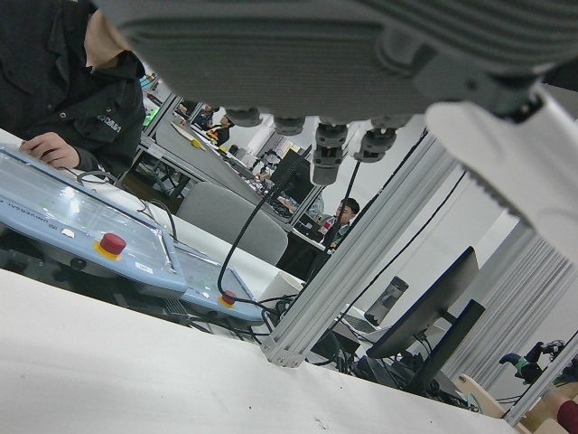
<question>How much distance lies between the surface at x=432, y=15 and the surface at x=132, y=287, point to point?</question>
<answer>approx 540 mm</answer>
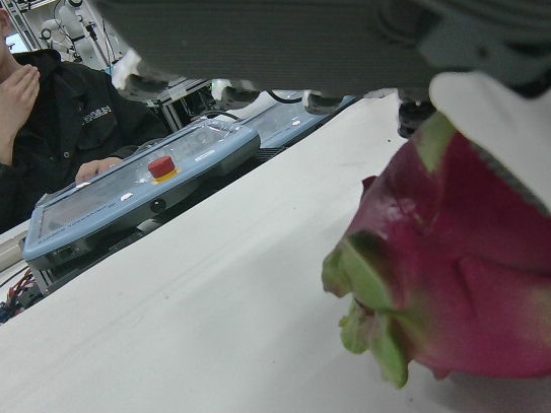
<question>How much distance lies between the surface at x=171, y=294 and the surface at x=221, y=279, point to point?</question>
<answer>approx 39 mm</answer>
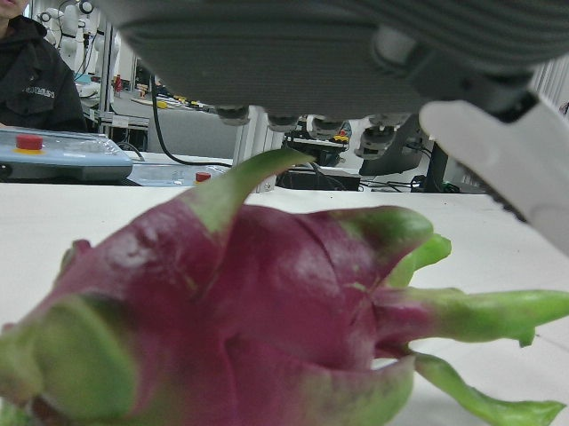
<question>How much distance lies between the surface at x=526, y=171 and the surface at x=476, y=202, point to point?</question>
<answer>approx 935 mm</answer>
